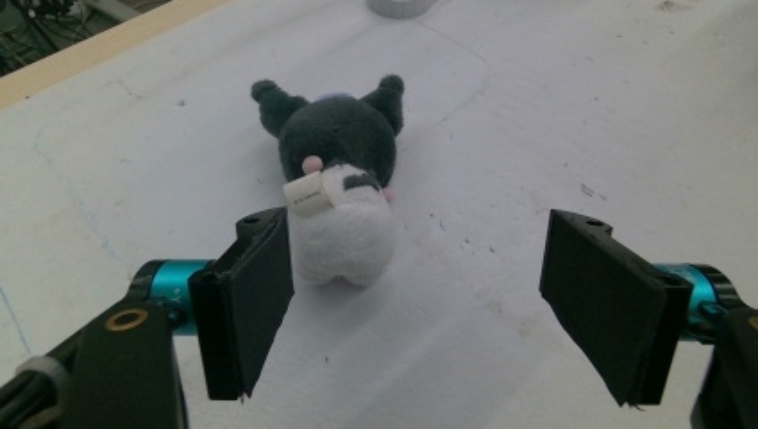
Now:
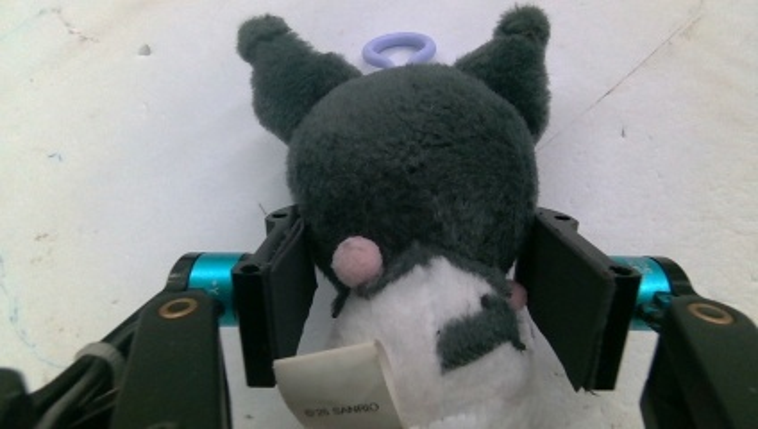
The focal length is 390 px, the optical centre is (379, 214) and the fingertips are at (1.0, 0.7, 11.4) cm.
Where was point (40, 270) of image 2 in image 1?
[119, 220]
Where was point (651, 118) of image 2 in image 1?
[464, 130]
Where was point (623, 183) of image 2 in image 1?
[450, 158]
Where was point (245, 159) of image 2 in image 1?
[250, 156]
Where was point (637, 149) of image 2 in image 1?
[458, 144]
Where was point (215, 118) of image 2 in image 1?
[230, 137]
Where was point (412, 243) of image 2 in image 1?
[334, 158]
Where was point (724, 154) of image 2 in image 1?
[497, 145]
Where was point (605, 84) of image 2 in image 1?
[442, 116]
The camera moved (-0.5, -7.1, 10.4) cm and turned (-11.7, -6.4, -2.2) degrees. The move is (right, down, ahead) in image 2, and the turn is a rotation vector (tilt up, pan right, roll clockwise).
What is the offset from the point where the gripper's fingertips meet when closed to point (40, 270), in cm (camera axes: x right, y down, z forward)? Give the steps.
Same point in image 1: (119, 220)
Lens distortion: small
Corrected for the turn = (119, 220) rotated by (11.7, 6.4, 2.2) degrees = (175, 133)
Disparity in y = 133 - 270 = -137 px
Pixels from centre = 133 - 214 = -81 px
Depth = (focal length * move down - pixels from centre * move ahead) / disparity = (390 * (-7.1) - (-81) * 10.4) / (-137) = (-2769 - (-842.4)) / (-137) = -1926.6 / (-137) = 14.1 cm
Right of the camera ~ -12.4 cm
Down from the camera ~ 2.1 cm
Offset = (right, down, depth) - fingertips = (-12.4, 2.1, 14.1) - (1.0, 0.7, 11.4) = (-13.4, 1.4, 2.7) cm
If I closed now, would that point be between the fingertips? no
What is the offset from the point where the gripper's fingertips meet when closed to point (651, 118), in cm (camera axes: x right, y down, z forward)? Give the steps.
Same point in image 1: (464, 130)
Lens distortion: small
Corrected for the turn = (464, 130) rotated by (11.7, 6.4, 2.2) degrees = (524, 42)
Disparity in x = 524 - 651 = -127 px
Pixels from centre = 524 - 379 = 145 px
Depth = (focal length * move right - pixels from centre * move ahead) / disparity = (390 * (-0.5) - 145 * 10.4) / (-127) = (-195 - 1508) / (-127) = -1703 / (-127) = 13.4 cm
Right of the camera ~ 9.5 cm
Down from the camera ~ -3.3 cm
Offset = (right, down, depth) - fingertips = (9.5, -3.3, 13.4) - (1.0, 0.7, 11.4) = (8.5, -4.0, 2.0) cm
If I closed now, would that point be between the fingertips? no
